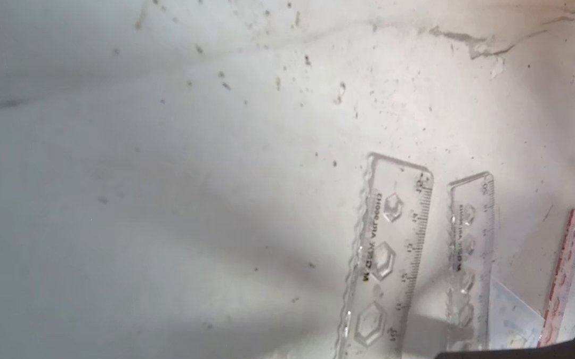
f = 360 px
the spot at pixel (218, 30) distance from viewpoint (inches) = 3.2
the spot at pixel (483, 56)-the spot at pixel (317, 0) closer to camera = spot at pixel (317, 0)
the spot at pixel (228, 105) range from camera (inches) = 3.3
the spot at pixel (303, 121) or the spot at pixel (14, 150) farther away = spot at pixel (303, 121)
